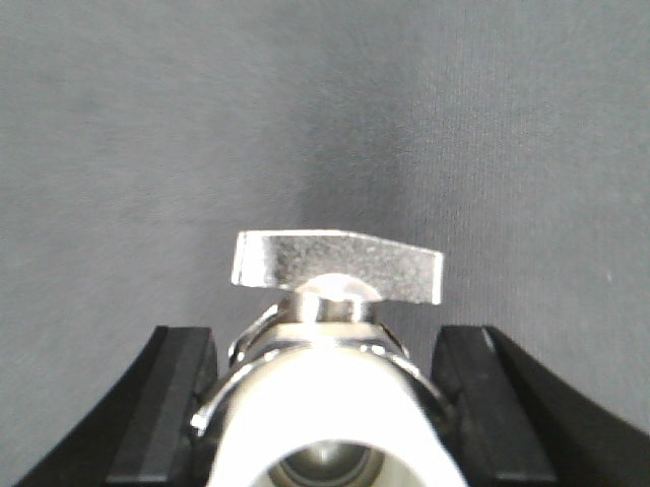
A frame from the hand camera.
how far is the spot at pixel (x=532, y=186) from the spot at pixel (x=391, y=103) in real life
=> approximately 8.8 cm
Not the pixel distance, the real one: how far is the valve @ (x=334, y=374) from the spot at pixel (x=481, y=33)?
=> approximately 25.8 cm
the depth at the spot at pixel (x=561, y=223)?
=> approximately 26.3 cm
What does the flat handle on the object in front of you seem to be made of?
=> It seems to be made of shiny, silvery metal.
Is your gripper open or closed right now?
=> Open, with the fingers apart around an object
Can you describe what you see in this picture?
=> A shiny metal fitting with a flat handle and a round opening, which looks like a valve, is between two black gripper fingers above a plain dark grey surface.
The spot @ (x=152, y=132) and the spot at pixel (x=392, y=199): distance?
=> approximately 13.5 cm
